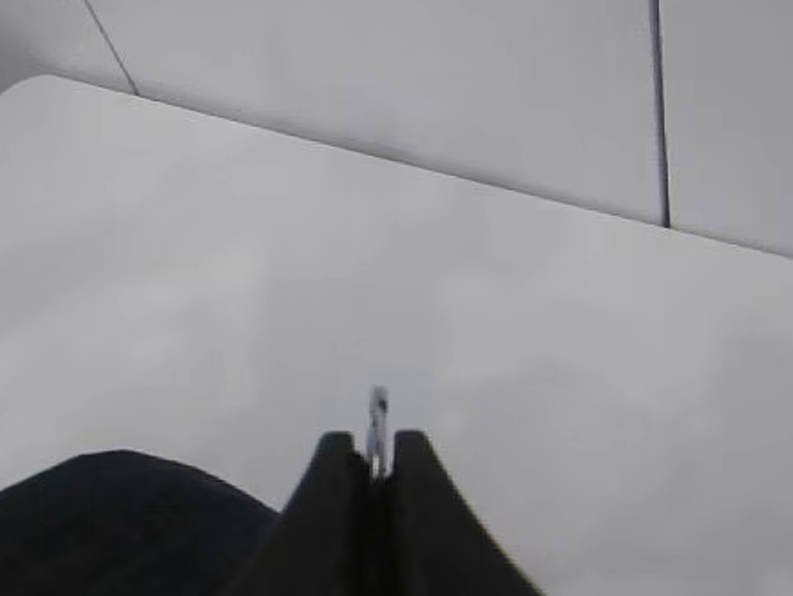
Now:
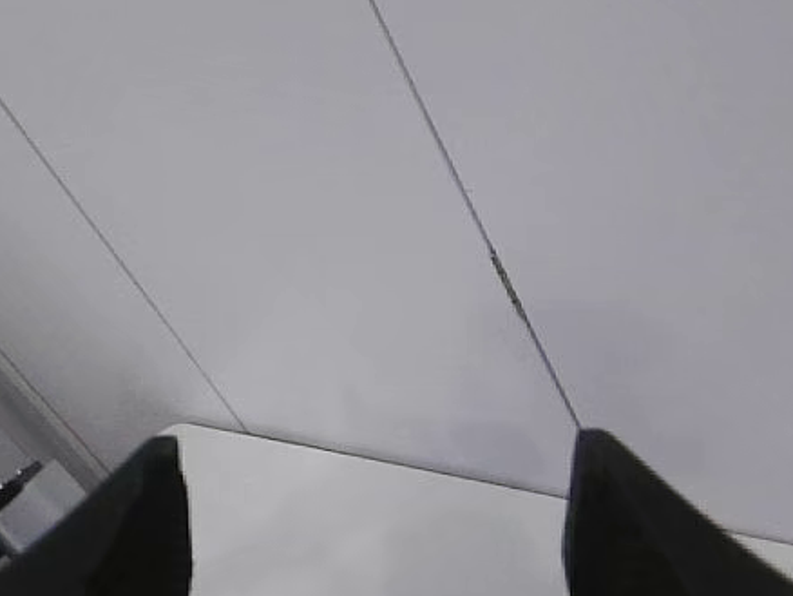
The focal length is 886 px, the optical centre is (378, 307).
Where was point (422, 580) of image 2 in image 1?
[359, 290]
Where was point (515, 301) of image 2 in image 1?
out of view
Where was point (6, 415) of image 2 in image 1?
out of view
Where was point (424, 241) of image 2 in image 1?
out of view
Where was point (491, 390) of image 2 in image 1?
[515, 17]
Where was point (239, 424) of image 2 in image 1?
[128, 82]
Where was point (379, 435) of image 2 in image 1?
[318, 101]
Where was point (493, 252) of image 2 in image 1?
out of view
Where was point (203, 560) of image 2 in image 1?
[57, 240]
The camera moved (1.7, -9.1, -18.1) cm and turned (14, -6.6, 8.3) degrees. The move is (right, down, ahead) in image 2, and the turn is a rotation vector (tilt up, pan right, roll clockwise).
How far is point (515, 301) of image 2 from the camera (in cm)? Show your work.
Same point in image 1: out of view, so can't triangulate
Estimated depth ≈ 49.1 cm
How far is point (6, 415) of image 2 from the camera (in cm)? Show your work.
Same point in image 1: out of view, so can't triangulate
Estimated depth ≈ 116.0 cm
